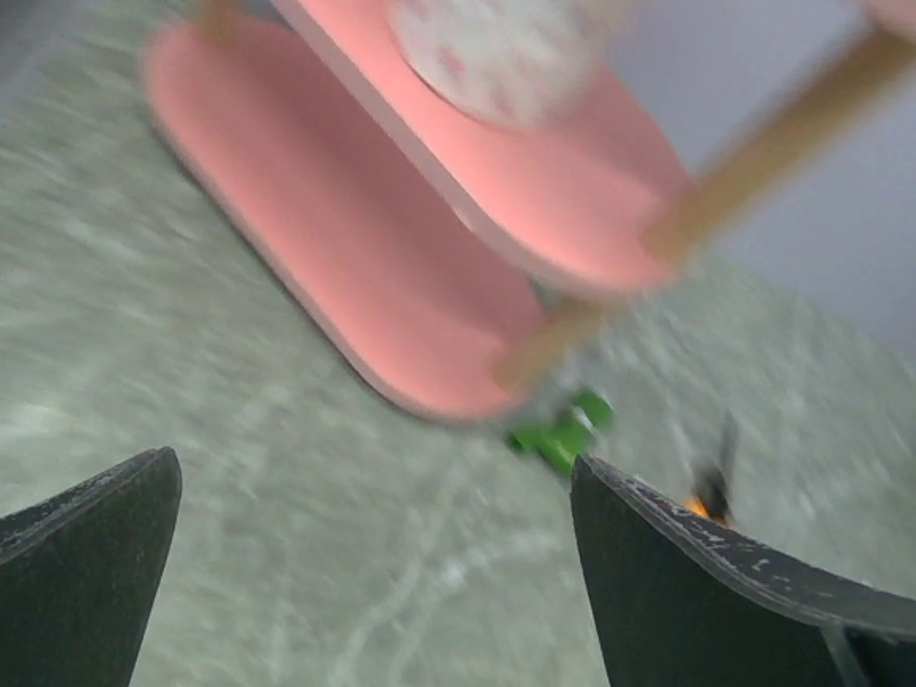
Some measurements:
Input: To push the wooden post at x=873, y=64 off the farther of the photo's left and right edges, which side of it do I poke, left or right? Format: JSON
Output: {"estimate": "right"}
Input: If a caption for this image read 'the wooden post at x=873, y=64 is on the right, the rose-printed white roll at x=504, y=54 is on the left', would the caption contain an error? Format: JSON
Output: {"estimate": "no"}
